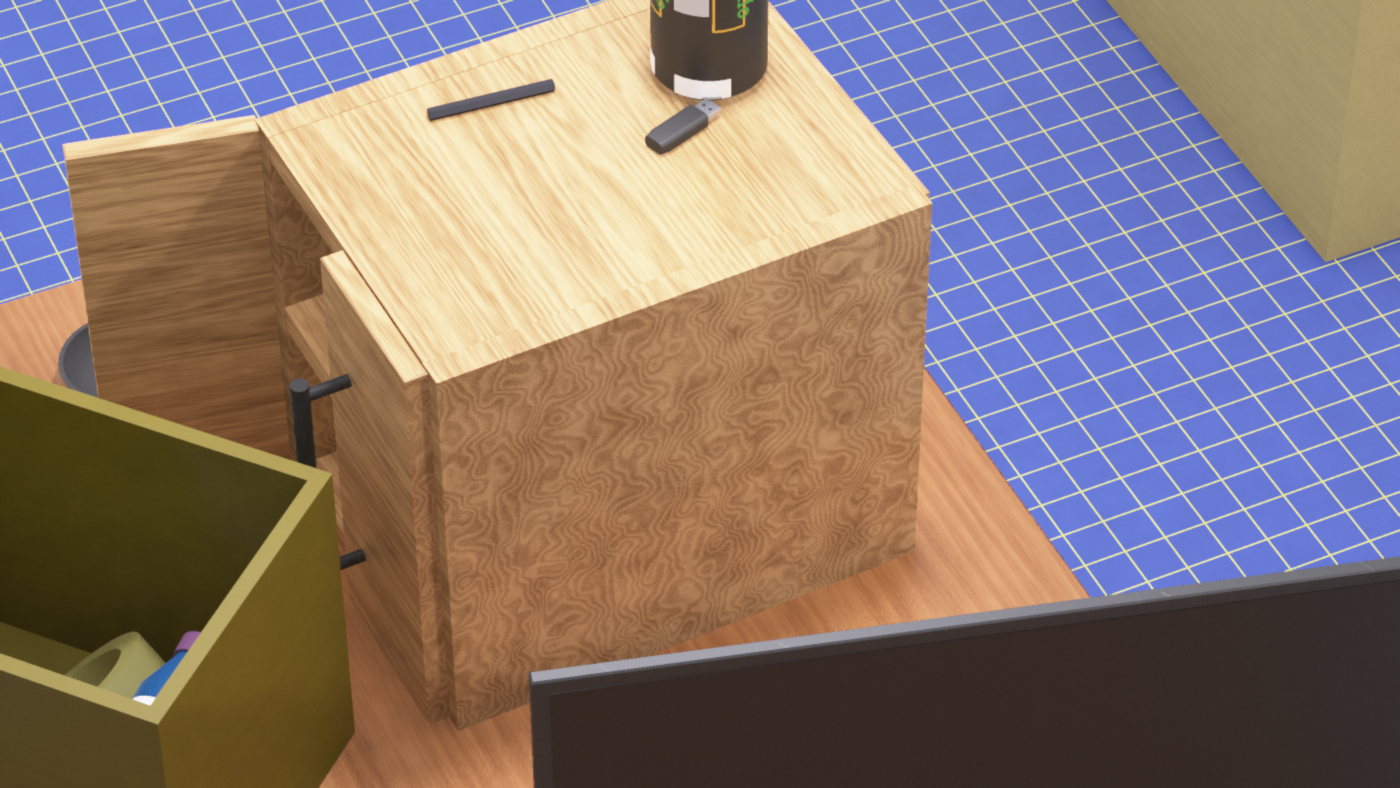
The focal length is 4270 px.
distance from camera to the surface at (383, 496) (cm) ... 244
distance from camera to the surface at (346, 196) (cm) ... 243
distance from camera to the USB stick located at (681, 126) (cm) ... 246
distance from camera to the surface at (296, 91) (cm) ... 426
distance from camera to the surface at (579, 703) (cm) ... 202
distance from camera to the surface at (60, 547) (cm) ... 251
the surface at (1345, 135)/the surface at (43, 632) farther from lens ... surface at (1345, 135)
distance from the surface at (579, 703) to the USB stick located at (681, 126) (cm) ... 53
